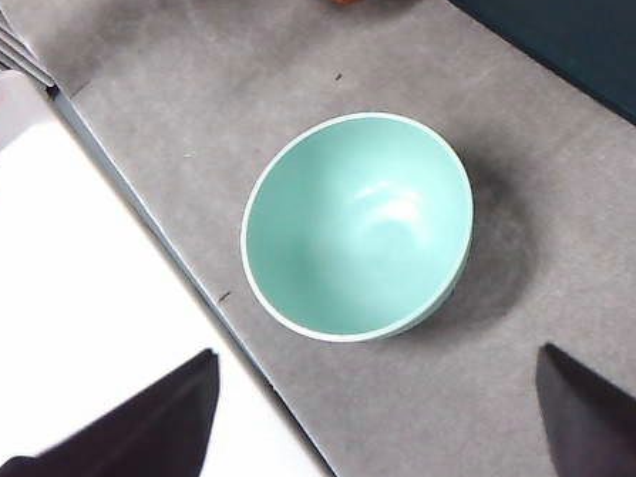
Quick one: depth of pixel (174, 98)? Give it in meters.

0.464m.

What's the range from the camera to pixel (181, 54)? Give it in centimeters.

I'd say 47.7cm.

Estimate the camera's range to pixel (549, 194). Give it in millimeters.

It's 337mm away.

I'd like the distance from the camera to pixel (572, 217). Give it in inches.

It's about 12.9in away.

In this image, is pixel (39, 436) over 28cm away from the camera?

Yes

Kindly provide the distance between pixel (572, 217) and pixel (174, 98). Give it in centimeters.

It's about 28.6cm.

